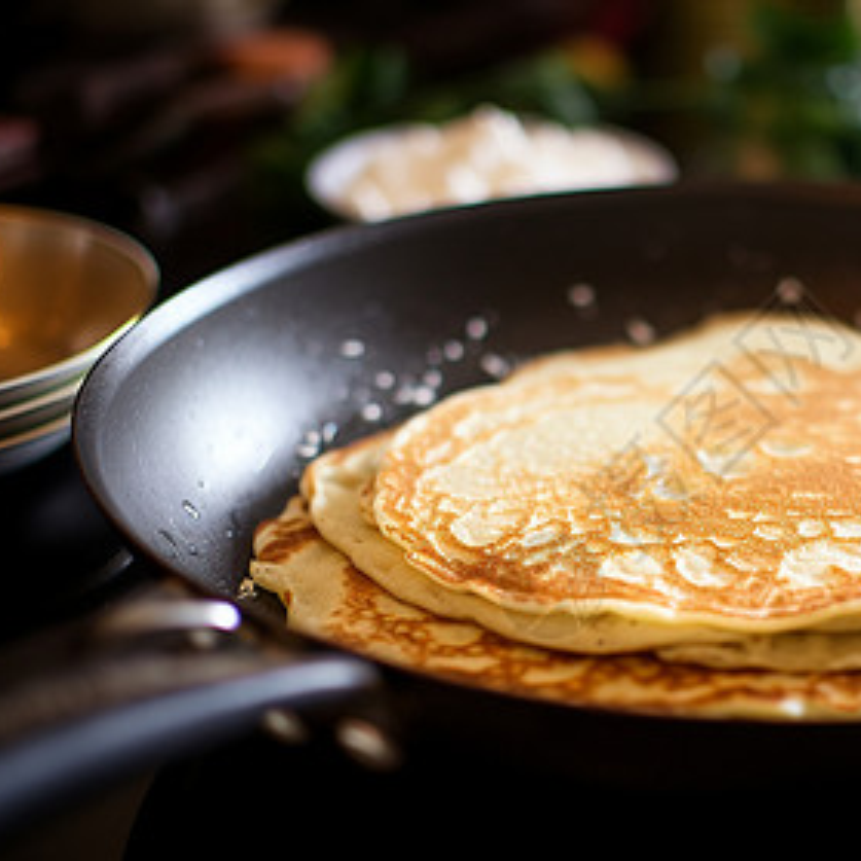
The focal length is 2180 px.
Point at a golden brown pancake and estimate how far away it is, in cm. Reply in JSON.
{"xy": [769, 529], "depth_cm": 44.7}
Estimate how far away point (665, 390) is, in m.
0.507
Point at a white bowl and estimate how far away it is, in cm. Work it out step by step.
Position in the image: (476, 165)
Edges: (307, 177), (668, 152)
Size in the image = √((668 − 307)² + (177 − 152)²) = 362 px
Actual size ≈ 11.4 cm
Distance from the camera = focal length × actual size ÷ size in the image = 2180 × 11.4 ÷ 362 = 68.7 cm
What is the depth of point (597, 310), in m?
0.548
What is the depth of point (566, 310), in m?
0.546
